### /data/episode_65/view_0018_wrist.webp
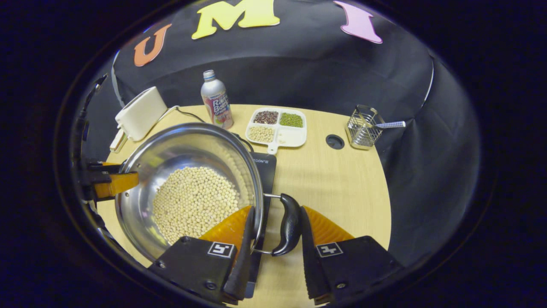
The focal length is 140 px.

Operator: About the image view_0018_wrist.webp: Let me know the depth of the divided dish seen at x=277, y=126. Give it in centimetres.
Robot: The range from the camera to the divided dish seen at x=277, y=126 is 36.2 centimetres.
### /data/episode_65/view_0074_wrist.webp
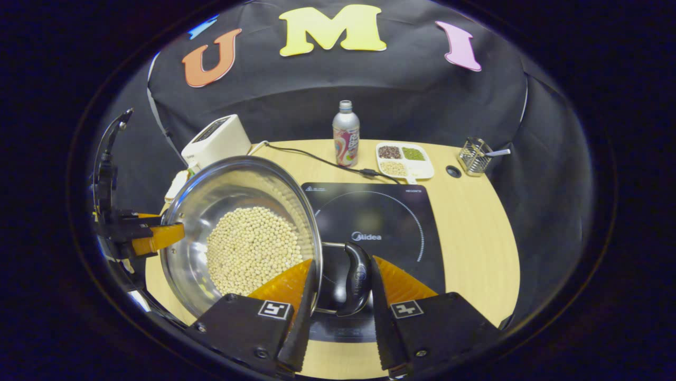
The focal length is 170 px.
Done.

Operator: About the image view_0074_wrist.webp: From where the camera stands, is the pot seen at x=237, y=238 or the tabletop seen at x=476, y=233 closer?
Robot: Measured from the camera, the closer of the pot seen at x=237, y=238 and the tabletop seen at x=476, y=233 is the pot.
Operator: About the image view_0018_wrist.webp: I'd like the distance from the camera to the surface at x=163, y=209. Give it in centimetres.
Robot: The surface at x=163, y=209 sits 17.1 centimetres from the camera.
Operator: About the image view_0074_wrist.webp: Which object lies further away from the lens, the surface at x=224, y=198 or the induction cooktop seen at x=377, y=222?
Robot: In terms of distance to the camera, between the surface at x=224, y=198 and the induction cooktop seen at x=377, y=222 the larger belongs to the induction cooktop seen at x=377, y=222.
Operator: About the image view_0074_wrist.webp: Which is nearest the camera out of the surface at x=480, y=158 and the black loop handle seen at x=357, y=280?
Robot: In the comparison between the surface at x=480, y=158 and the black loop handle seen at x=357, y=280, the closer to the camera is the black loop handle seen at x=357, y=280.
